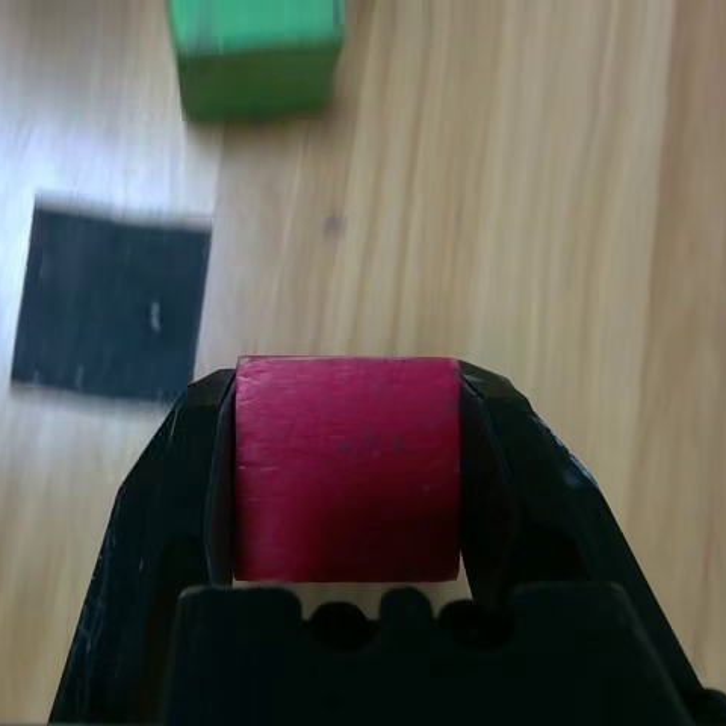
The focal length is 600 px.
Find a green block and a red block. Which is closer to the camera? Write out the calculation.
Green block: pixel (256, 59), depth ≈ 14.1 cm
Red block: pixel (347, 490), depth ≈ 10.5 cm
Depths: 10.5 < 14.1
Closer: red block
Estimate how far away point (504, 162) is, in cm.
18.2
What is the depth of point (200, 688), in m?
0.054
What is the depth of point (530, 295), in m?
0.180
